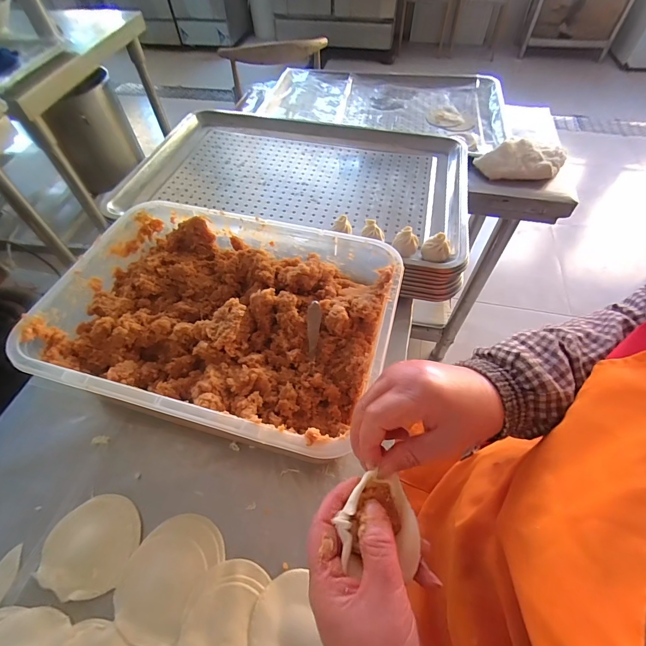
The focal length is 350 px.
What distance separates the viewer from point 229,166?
682mm

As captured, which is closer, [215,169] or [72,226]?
[215,169]

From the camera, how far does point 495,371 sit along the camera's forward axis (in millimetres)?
269

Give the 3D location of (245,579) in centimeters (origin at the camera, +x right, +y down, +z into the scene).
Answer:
(-7.6, 25.1, 34.5)

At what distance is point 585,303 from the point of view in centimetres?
164.6

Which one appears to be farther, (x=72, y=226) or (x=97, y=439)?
(x=72, y=226)

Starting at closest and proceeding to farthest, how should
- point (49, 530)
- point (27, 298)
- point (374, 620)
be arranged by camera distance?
1. point (374, 620)
2. point (49, 530)
3. point (27, 298)

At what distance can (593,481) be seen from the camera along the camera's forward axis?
18.9cm

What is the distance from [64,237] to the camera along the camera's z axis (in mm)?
1845

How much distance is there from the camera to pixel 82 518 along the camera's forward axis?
0.375 m

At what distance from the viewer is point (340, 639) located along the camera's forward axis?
0.648 ft

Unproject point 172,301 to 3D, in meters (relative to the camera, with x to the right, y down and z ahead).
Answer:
(-0.201, -0.029, 0.471)

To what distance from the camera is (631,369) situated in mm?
221

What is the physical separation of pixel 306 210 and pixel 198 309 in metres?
0.260

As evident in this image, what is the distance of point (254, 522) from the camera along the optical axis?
376 millimetres

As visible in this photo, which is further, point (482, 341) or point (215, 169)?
point (482, 341)

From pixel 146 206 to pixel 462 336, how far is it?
1200 mm

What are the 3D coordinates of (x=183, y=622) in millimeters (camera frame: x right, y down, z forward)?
(-129, 277, 325)

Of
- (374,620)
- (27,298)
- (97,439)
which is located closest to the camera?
(374,620)

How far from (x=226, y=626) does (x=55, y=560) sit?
18.8 cm

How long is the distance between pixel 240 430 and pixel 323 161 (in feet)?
1.863

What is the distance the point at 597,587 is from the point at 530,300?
156.2cm

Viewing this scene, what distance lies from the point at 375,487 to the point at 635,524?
142 millimetres
